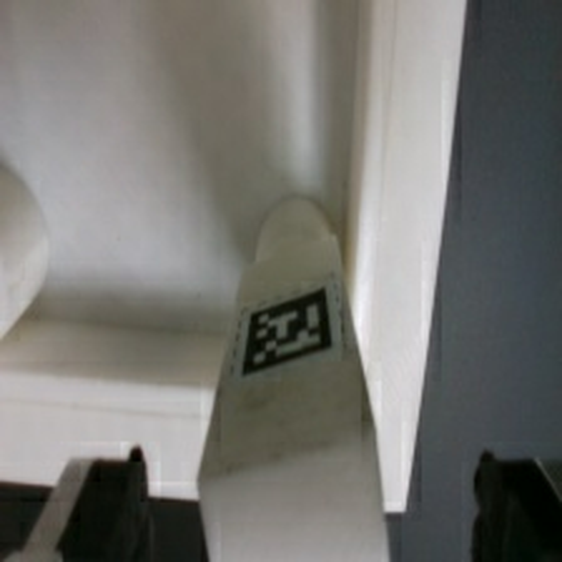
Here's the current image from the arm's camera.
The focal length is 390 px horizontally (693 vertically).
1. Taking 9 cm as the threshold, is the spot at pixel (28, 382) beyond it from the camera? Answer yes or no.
Yes.
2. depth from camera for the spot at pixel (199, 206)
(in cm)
15.6 cm.
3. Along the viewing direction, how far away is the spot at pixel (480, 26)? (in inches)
5.7 in.
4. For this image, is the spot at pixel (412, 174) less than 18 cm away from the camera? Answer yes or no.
Yes.
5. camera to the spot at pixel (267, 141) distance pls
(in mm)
151 mm.
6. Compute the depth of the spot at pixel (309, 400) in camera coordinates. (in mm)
76 mm.
